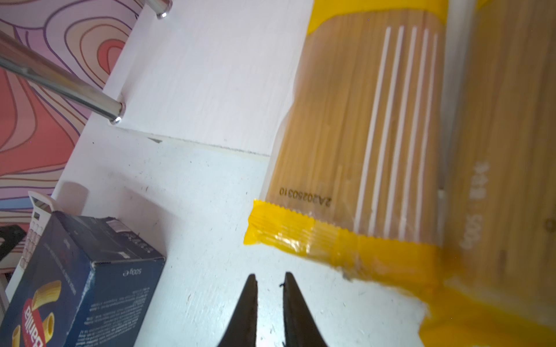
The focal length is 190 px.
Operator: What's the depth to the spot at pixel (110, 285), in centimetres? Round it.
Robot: About 19 centimetres
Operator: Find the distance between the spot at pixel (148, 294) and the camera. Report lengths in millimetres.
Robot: About 228 millimetres
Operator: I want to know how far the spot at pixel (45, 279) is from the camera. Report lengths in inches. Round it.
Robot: About 8 inches
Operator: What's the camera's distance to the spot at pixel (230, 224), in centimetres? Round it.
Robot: About 22 centimetres
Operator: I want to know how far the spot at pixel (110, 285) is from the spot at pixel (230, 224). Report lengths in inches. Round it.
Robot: About 5 inches
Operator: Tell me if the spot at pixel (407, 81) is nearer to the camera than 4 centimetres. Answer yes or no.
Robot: No
